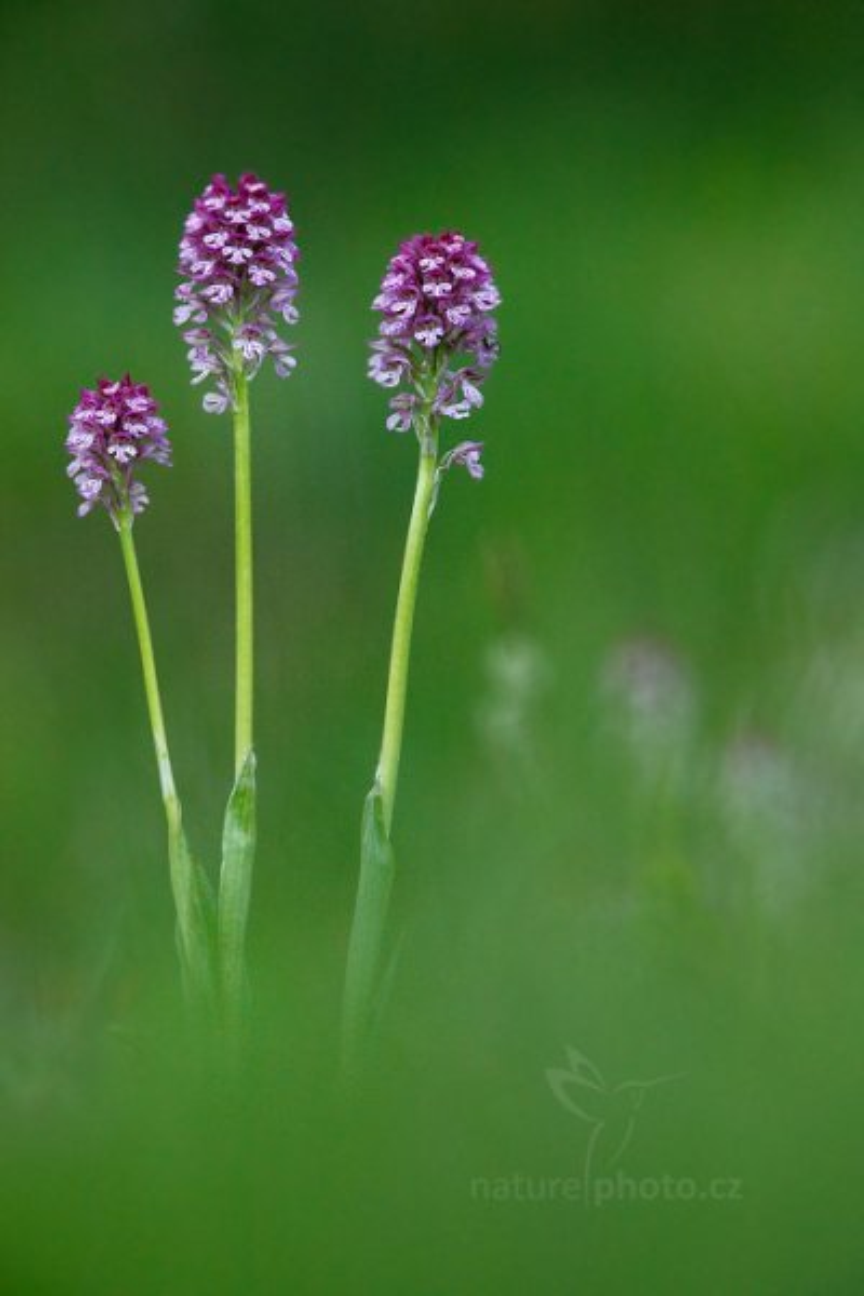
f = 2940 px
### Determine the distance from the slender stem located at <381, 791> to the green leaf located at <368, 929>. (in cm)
2.3 centimetres

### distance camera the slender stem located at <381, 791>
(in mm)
486 millimetres

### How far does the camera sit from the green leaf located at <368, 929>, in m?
0.482 metres

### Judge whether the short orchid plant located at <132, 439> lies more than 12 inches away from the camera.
yep

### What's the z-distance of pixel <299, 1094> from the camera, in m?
0.377 metres

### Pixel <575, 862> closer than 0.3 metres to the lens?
nope

